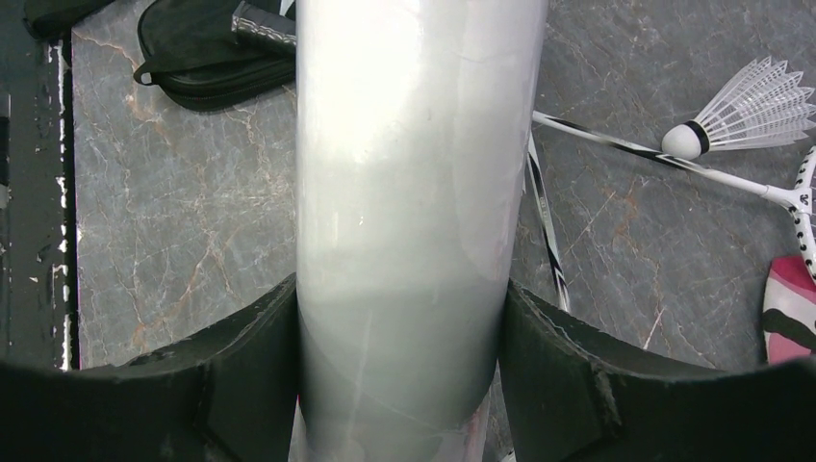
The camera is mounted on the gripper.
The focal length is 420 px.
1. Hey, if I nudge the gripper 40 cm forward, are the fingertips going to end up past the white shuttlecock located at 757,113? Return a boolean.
true
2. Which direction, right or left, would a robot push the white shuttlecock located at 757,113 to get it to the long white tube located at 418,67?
left
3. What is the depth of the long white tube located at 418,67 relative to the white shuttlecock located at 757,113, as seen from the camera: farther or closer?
closer
